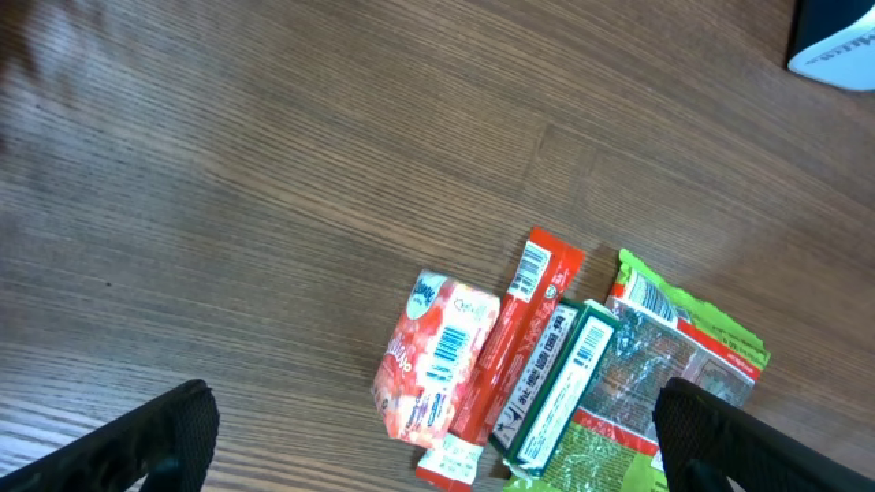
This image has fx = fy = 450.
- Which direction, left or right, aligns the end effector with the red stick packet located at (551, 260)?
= right
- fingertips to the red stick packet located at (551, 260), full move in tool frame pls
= 6.5 centimeters to the right, 4.6 centimeters down, 15.3 centimeters forward.
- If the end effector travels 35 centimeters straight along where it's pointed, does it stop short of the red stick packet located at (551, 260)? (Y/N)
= N.
